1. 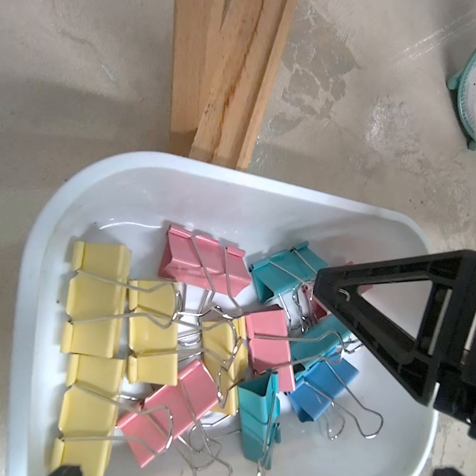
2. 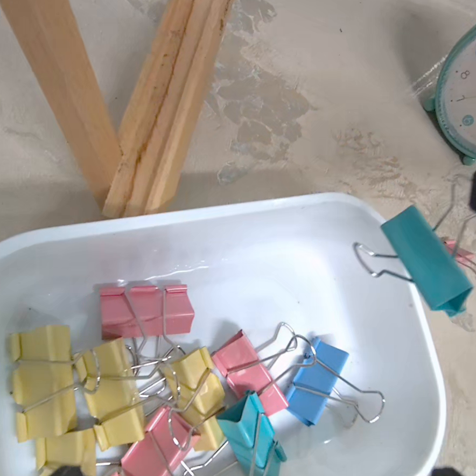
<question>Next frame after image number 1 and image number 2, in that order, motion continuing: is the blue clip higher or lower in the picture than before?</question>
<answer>lower</answer>
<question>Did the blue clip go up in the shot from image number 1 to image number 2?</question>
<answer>no</answer>
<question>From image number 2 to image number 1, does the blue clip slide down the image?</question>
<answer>no</answer>
